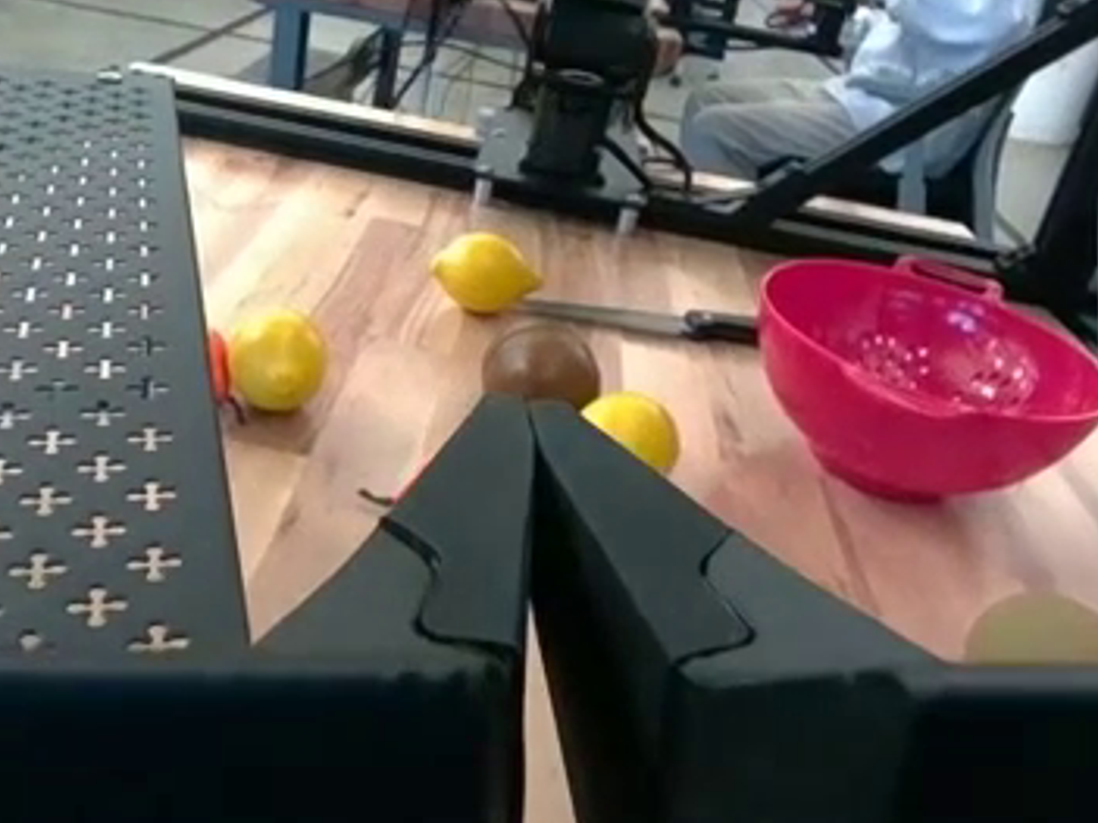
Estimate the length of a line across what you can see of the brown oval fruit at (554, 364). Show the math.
Physical span ≈ 5.1 cm
Endpoints: (485, 351), (598, 373)
Span in pixels = √((598 − 485)² + (373 − 351)²) = 115 px
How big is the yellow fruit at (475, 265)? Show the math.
Physical span ≈ 4.7 cm
Endpoints: (452, 242), (511, 302)
Span in pixels = √((511 − 452)² + (302 − 242)²) = 84 px
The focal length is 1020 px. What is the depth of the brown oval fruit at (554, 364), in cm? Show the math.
Distance = focal length × physical span ÷ span in pixels = 1020 × 5.1 ÷ 115 = 45.2 cm
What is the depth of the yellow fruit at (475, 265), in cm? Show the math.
Distance = focal length × physical span ÷ span in pixels = 1020 × 4.7 ÷ 84 = 57.1 cm
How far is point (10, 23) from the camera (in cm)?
448.8
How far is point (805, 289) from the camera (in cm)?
51.1
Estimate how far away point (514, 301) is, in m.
0.57
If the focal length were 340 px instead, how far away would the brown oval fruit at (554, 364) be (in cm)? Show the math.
Distance = focal length × physical span ÷ span in pixels = 340 × 5.1 ÷ 115 = 15.1 cm
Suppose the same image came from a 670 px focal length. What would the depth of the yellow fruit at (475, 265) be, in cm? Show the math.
Distance = focal length × physical span ÷ span in pixels = 670 × 4.7 ÷ 84 = 37.5 cm
